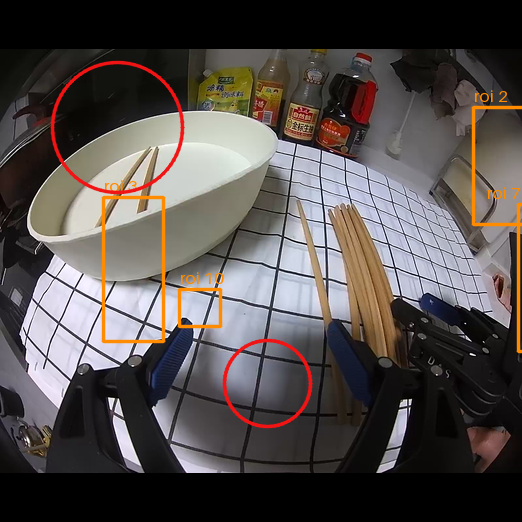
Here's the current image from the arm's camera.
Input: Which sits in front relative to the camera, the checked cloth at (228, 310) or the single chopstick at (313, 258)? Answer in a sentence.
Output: The checked cloth sits closer.
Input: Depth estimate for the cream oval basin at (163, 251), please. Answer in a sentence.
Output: The depth is 0.121 meters.
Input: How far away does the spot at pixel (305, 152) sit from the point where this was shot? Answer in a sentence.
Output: I'd say 0.305 meters.
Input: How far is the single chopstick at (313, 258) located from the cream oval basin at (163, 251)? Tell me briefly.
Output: About 0.134 meters apart.
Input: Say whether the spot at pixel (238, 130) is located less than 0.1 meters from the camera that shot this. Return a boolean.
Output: False
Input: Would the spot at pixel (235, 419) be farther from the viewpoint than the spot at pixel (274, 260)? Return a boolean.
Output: False
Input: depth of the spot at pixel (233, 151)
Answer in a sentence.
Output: The depth is 0.258 meters.
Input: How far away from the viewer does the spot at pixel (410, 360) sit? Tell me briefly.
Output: Looks like 0.096 meters.
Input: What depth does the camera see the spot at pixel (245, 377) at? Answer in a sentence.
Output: The depth is 0.122 meters.
